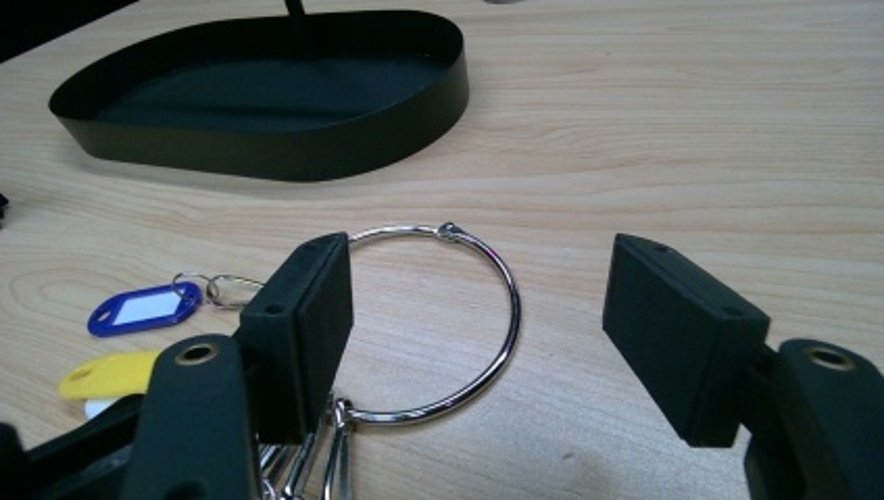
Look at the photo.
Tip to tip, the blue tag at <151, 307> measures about 4.8 cm.
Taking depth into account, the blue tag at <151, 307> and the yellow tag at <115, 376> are 3.4 cm apart.
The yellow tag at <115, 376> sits 15.5 cm from the camera.
